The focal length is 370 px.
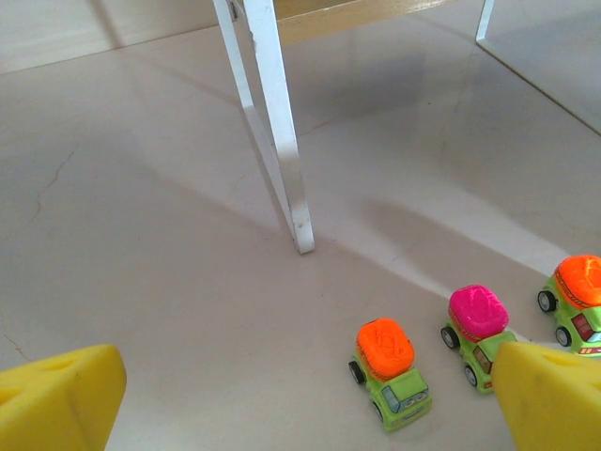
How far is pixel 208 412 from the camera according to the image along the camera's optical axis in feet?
0.70

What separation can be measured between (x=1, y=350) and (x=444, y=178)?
35.2 cm

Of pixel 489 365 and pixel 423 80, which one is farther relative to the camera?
pixel 423 80

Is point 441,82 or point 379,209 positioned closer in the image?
point 379,209

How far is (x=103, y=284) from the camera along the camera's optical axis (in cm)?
27.6

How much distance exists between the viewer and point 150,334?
0.25 metres

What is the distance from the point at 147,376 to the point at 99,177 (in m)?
0.21

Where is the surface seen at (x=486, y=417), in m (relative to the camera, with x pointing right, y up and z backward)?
(0.100, -0.103, -0.196)

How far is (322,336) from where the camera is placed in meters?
0.23

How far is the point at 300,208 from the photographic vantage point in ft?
0.77

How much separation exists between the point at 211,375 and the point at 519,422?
0.599ft

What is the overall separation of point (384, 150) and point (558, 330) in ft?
0.63

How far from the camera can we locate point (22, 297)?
276mm

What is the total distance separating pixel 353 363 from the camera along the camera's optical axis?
0.21 metres

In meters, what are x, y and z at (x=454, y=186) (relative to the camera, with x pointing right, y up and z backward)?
(0.125, 0.031, -0.299)

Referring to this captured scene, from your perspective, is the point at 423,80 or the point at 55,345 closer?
the point at 55,345

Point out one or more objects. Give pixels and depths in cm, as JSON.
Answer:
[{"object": "shelf leg", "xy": [283, 141], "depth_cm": 19.6}, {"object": "table", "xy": [142, 236], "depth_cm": 30.1}]

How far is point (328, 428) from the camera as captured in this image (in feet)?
0.66
